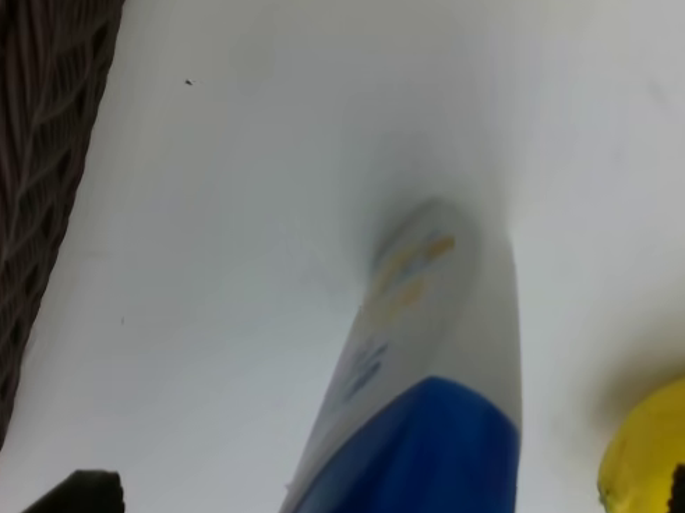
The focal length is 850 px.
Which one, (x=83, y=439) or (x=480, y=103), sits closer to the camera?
(x=480, y=103)

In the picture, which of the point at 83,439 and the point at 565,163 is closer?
the point at 565,163

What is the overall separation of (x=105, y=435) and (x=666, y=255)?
0.745 ft

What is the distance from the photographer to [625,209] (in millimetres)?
279

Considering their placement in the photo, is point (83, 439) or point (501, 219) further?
point (83, 439)

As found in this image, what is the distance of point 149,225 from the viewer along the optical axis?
0.311 m

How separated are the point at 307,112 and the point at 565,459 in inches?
6.28

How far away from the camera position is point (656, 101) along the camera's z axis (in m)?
0.265

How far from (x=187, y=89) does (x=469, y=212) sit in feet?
0.341

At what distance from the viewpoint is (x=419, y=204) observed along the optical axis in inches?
11.44

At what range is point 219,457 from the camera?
13.50 inches

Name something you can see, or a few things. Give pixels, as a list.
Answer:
- blue cap (396, 502)

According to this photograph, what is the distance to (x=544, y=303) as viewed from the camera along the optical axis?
29.5 cm

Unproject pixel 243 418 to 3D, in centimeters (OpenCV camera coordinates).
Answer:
(-3.9, 6.4, 33.4)

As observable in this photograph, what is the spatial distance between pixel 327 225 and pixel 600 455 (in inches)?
5.22

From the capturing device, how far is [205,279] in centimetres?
31.4

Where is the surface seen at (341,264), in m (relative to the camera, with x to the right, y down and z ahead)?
(-0.001, 0.003, 0.303)

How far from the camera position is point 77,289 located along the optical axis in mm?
327
